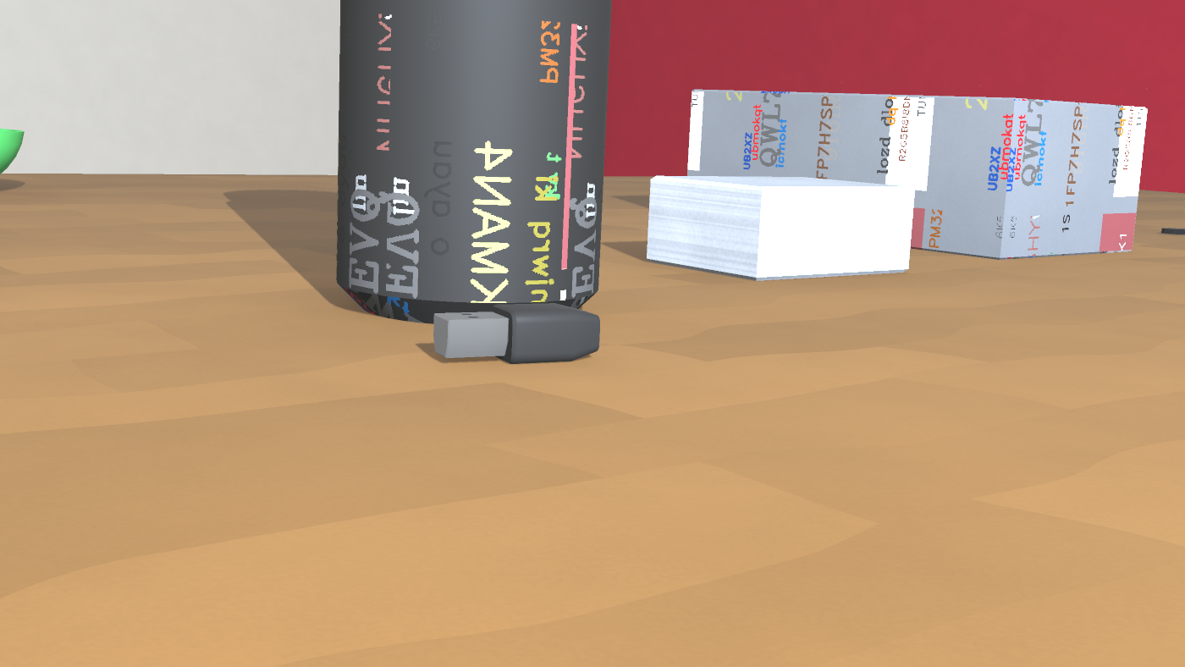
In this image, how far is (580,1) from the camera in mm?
293

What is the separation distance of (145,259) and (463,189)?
143mm

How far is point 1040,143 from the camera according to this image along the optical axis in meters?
0.507

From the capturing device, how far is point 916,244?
52.9 centimetres

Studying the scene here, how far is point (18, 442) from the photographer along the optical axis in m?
0.185

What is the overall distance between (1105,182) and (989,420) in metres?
0.350

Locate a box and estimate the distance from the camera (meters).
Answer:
(950, 159), 0.514 meters

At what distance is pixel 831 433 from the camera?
212mm

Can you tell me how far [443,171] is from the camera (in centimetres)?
28.8

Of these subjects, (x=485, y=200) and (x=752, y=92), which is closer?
(x=485, y=200)

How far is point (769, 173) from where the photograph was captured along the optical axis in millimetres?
583

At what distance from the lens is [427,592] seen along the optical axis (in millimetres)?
135

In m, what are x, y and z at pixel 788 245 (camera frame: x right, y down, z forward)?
(0.058, -0.026, 0.409)

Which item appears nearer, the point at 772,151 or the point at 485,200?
the point at 485,200

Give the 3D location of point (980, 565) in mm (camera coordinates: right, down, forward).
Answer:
(43, 26, 152)

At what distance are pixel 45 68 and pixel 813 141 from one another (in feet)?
9.169

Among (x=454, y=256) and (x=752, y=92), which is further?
(x=752, y=92)

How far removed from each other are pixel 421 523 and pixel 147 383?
0.287 ft
